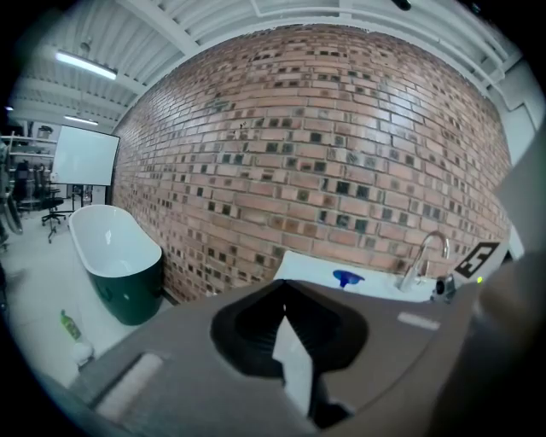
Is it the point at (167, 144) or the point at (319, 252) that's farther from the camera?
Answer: The point at (167, 144)
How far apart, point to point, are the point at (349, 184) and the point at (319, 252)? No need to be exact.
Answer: 28 centimetres
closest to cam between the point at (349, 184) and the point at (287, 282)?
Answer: The point at (287, 282)
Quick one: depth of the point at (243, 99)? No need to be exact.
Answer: 50 centimetres
